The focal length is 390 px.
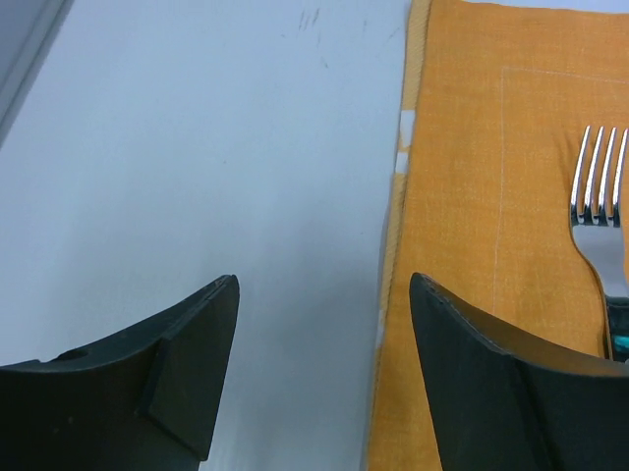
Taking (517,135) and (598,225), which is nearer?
(598,225)

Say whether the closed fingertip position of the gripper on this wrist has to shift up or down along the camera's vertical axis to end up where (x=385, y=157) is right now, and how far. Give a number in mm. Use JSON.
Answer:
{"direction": "up", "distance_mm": 61}

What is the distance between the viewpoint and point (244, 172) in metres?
0.208

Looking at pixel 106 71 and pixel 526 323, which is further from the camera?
pixel 106 71

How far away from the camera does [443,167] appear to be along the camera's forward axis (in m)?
0.200

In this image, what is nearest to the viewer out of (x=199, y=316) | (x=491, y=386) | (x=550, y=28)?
(x=491, y=386)

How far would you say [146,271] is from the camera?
19.1 cm

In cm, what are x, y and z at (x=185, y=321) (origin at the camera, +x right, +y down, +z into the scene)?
(-3.4, 2.2, 9.8)

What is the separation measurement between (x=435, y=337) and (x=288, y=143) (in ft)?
0.454

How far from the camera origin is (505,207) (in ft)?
0.623

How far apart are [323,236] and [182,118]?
0.112 meters

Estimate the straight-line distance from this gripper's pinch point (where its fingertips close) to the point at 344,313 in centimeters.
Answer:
3.5

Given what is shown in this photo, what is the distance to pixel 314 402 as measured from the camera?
0.544ft

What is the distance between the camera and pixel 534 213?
0.617ft

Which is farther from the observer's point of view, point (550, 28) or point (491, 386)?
point (550, 28)

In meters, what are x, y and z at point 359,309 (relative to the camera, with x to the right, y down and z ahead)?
(0.018, 0.034, 0.179)

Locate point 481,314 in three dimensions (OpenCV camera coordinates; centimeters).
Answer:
(4.3, 2.1, 10.1)

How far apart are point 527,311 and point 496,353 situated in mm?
113

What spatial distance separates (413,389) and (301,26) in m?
0.221

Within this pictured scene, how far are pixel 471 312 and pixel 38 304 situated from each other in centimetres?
19.9

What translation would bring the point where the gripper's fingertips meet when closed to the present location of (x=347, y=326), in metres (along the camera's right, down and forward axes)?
(0.012, 0.022, 0.027)

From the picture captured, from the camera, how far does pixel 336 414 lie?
0.164 m

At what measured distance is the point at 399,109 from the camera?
21.7 centimetres

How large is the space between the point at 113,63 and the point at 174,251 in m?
0.139

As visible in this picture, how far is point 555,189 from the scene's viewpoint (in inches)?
7.56

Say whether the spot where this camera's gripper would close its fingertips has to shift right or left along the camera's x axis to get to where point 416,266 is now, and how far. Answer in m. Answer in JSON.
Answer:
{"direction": "right", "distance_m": 0.045}

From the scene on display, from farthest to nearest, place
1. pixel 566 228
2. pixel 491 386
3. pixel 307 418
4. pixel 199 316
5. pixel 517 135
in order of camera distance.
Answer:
1. pixel 517 135
2. pixel 566 228
3. pixel 307 418
4. pixel 199 316
5. pixel 491 386
